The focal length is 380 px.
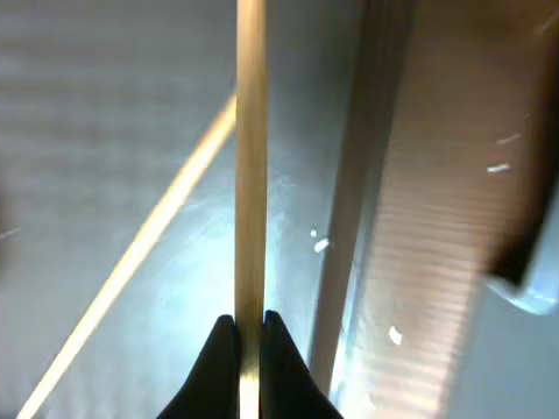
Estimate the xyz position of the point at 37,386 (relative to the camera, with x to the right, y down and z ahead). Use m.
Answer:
(-0.140, 0.104, 0.205)

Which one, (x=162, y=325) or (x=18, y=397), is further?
(x=18, y=397)

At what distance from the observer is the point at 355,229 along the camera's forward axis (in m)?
0.159

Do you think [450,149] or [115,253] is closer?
[450,149]

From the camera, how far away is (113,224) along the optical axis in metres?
0.169

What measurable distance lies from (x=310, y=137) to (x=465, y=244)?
0.075 m

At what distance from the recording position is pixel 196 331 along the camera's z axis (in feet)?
0.596

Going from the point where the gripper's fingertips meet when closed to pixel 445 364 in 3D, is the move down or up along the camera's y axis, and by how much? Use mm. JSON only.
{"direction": "down", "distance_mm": 34}

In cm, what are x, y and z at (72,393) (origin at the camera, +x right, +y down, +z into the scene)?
(-11.8, 10.5, 20.4)

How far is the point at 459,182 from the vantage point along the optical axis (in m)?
0.150

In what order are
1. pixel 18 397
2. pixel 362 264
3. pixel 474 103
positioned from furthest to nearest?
pixel 18 397 > pixel 362 264 > pixel 474 103

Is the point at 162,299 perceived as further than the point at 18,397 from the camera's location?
No

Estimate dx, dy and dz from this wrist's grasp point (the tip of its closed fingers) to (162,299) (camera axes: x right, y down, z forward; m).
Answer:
(-0.047, 0.009, 0.084)

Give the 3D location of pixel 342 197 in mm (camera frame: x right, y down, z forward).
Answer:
(25, -5, 155)

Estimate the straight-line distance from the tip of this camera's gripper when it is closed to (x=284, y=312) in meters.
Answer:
0.080

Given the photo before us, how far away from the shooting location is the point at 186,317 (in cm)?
18.0

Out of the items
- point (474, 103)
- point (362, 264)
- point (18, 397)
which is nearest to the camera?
point (474, 103)

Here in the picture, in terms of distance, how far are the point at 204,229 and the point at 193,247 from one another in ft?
0.033

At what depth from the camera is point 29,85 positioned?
0.154 metres

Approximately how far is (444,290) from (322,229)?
56mm

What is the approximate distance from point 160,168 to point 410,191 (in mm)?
103

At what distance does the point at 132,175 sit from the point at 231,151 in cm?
4.6

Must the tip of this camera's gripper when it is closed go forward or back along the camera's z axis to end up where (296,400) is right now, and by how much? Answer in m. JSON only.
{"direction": "back", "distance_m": 0.035}

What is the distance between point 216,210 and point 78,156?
6.7 centimetres

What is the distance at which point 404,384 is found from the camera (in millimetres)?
178

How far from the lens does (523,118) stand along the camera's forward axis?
0.141 meters

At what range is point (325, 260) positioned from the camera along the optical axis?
164 millimetres
